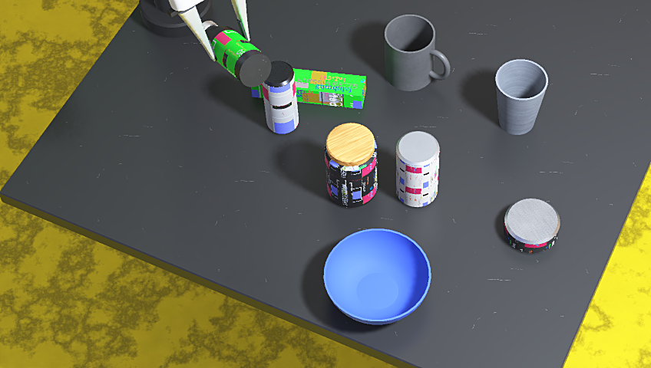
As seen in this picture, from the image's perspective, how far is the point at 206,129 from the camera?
7.281ft

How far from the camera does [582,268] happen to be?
204.1 centimetres

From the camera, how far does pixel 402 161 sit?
79.68 inches

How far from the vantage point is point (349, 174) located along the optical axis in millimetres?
2036

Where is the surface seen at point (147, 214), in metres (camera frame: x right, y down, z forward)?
(-0.284, 0.048, 2.130)

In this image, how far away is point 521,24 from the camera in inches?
91.25

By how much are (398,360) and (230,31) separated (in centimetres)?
54.3

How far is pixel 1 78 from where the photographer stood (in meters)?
3.23

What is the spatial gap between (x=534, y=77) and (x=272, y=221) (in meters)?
0.48

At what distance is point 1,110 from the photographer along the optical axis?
3.17 m

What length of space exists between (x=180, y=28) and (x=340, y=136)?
1.420 feet

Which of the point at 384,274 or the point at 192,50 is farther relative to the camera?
the point at 192,50

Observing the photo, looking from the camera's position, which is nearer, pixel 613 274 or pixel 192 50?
pixel 192 50

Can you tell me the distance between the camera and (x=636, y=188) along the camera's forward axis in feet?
6.95

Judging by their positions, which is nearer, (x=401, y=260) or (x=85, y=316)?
(x=401, y=260)

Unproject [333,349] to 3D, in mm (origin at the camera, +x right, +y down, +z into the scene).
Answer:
(17, 346, 2778)

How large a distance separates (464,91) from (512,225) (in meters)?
0.30
